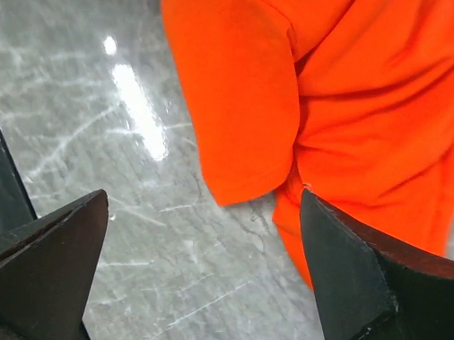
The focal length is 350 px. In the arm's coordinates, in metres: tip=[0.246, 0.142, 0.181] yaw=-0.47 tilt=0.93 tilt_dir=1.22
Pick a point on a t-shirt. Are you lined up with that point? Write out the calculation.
T-shirt: pixel (331, 59)
Where the gripper would land if lowered straight down: (237, 186)
Offset right in the image ~ 0.070 m
Offset up in the image ~ 0.090 m
Image right, in the arm's axes = (cos(yaw), sin(yaw)) = (cos(-0.47), sin(-0.47)) = (0.892, -0.453)
Image up, in the arm's axes = (-sin(yaw), cos(yaw)) = (0.453, 0.892)
Move = offset right * image right + offset up * image up = 0.070 * (0.892, -0.453) + 0.090 * (0.453, 0.892) = (0.103, 0.049) m
New position = tip + move = (0.246, 0.142) + (0.103, 0.049) = (0.349, 0.191) m
Distance to move = sqrt(0.103**2 + 0.049**2) = 0.114 m
Lined up (within 0.02 m)? 0.114 >= 0.02, so no
